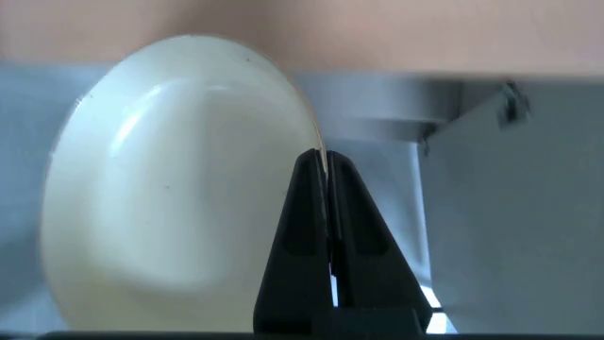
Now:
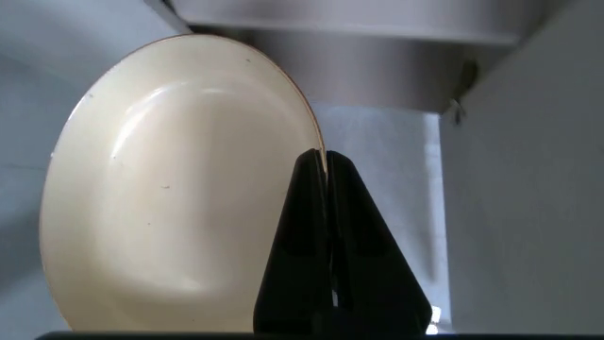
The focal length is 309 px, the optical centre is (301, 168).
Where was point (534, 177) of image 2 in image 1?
[450, 208]
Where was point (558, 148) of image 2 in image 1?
[454, 197]
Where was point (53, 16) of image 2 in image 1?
hidden
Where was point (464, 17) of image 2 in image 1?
[414, 109]
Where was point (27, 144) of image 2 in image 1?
hidden
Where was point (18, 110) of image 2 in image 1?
hidden
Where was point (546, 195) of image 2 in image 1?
[454, 219]
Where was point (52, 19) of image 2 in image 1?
hidden
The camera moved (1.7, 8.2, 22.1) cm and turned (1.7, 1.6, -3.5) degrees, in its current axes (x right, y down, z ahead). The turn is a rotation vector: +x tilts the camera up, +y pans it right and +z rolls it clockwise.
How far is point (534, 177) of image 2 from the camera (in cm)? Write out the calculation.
Same point in image 1: (450, 208)
Lens distortion: small
Without the rotation = (450, 208) rotated by (-1.7, -1.6, 3.5) degrees = (437, 225)
Parallax in x = 437 - 534 = -97 px
Pixels from centre = 437 - 301 = 136 px
Depth = (focal length * move right - pixels from centre * move ahead) / parallax = (309 * 1.7 - 136 * 22.1) / (-97) = (525.3 - 3005.6) / (-97) = -2480.3 / (-97) = 25.6 cm
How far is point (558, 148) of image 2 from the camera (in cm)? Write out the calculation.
Same point in image 1: (454, 197)
Lens distortion: small
Without the rotation = (454, 197) rotated by (-1.7, -1.6, 3.5) degrees = (442, 215)
Parallax in x = 442 - 558 = -116 px
Pixels from centre = 442 - 301 = 141 px
Depth = (focal length * move right - pixels from centre * move ahead) / parallax = (309 * 1.7 - 141 * 22.1) / (-116) = (525.3 - 3116.1) / (-116) = -2590.8 / (-116) = 22.3 cm
